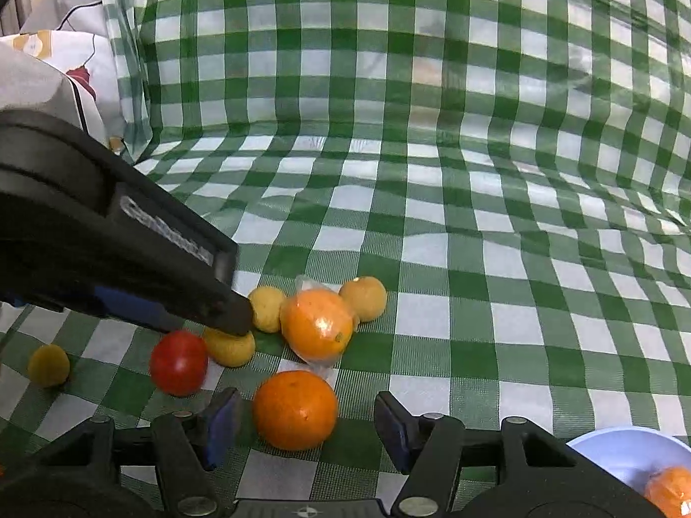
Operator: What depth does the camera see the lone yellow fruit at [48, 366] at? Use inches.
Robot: Roughly 7.0in.
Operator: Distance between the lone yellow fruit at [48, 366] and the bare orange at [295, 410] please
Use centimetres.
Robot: About 14.6cm, straight-line.
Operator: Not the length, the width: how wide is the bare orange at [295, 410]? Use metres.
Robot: Probably around 0.038m.
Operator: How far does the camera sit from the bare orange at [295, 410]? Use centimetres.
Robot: About 15.5cm from the camera.
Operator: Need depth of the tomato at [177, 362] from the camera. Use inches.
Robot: Looks like 6.9in.
